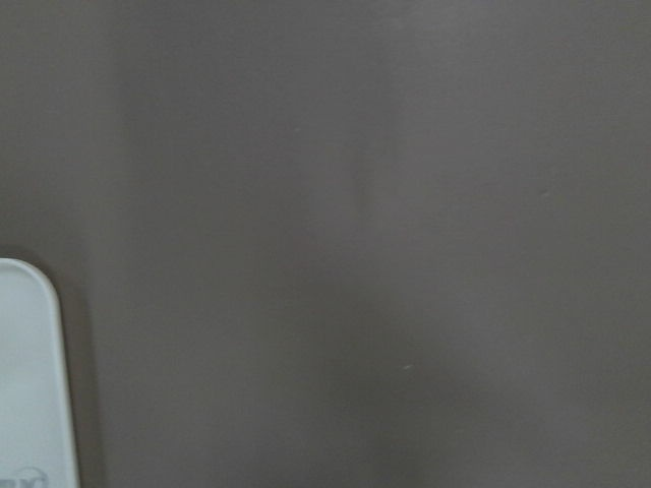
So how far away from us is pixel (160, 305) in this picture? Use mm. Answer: I'd say 320 mm.
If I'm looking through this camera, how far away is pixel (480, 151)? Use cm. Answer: 29.0 cm.
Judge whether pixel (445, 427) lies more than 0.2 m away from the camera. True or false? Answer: True
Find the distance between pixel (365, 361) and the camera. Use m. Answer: About 0.314 m.
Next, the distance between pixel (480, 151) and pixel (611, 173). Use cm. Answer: Estimated: 8.0 cm.
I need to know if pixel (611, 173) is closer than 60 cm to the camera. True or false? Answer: True
